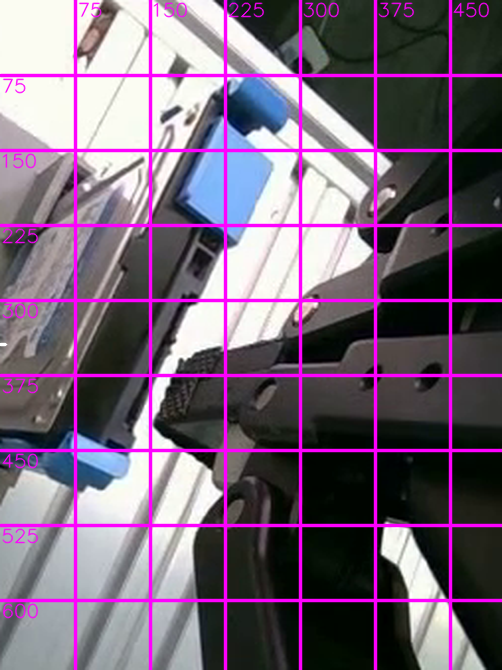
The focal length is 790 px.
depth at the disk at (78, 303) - 215mm
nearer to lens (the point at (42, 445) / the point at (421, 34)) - the point at (42, 445)
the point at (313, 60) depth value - 1460mm
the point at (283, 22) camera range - 1423mm
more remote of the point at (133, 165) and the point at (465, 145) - the point at (133, 165)
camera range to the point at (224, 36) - 411mm
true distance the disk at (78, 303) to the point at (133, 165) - 51mm
